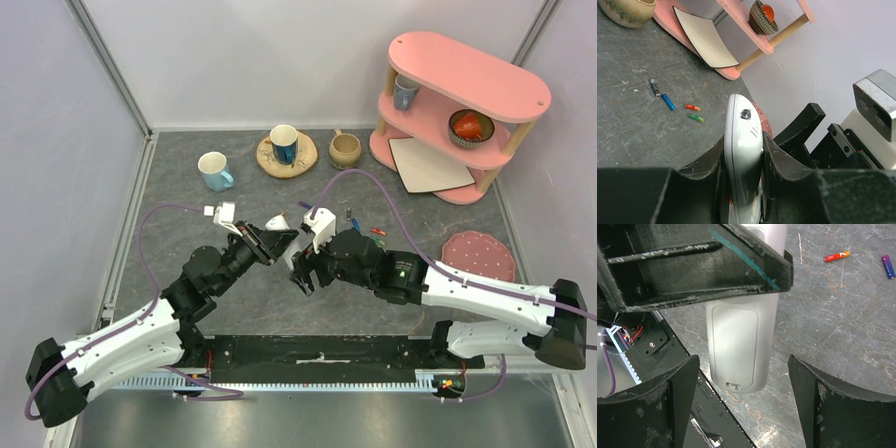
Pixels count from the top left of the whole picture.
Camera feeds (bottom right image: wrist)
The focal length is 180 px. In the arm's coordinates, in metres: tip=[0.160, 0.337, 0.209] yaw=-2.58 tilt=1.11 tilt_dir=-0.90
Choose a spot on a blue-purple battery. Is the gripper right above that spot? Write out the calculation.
Blue-purple battery: pixel (888, 266)
Where the gripper would land: (742, 358)
Error right in the image ~ 0.222 m
Error up in the image ~ 0.170 m
Image right, in the arm's axes = (cos(yaw), sin(yaw)) = (cos(-2.58), sin(-2.58)) = (-0.846, -0.533)
Image up, in the arm's axes = (-sin(yaw), cos(yaw)) = (0.533, -0.846)
Move = error right * image right + error up * image up = 0.222 * (-0.846, -0.533) + 0.170 * (0.533, -0.846) = (-0.097, -0.262) m
Goal = tip + move = (0.160, 0.337) + (-0.097, -0.262) = (0.063, 0.075) m
Length of the move = sqrt((-0.097)**2 + (-0.262)**2) = 0.279 m
Lined up (within 0.02 m)? 0.279 >= 0.02, so no
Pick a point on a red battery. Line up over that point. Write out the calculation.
Red battery: pixel (836, 256)
Where the gripper would land: (742, 358)
Error right in the image ~ 0.140 m
Error up in the image ~ 0.202 m
Image right, in the arm's axes = (cos(yaw), sin(yaw)) = (cos(-2.58), sin(-2.58)) = (-0.846, -0.533)
Image up, in the arm's axes = (-sin(yaw), cos(yaw)) = (0.533, -0.846)
Move = error right * image right + error up * image up = 0.140 * (-0.846, -0.533) + 0.202 * (0.533, -0.846) = (-0.011, -0.246) m
Goal = tip + move = (0.160, 0.337) + (-0.011, -0.246) = (0.149, 0.091) m
Length of the move = sqrt((-0.011)**2 + (-0.246)**2) = 0.246 m
Lined up to begin with (within 0.02 m)? 0.246 >= 0.02, so no
